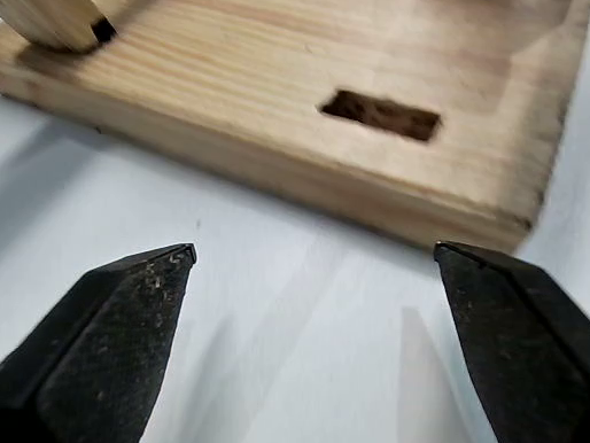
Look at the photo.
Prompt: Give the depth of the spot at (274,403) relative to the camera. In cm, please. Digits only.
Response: 10.4

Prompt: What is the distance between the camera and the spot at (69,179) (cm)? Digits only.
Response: 16.1

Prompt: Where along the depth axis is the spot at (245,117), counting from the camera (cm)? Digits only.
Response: 13.0

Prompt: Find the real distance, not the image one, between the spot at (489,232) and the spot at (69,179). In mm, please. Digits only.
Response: 172

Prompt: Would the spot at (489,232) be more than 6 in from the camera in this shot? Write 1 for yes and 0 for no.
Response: 0

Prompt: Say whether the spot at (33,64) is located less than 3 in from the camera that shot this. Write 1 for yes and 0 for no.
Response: 0

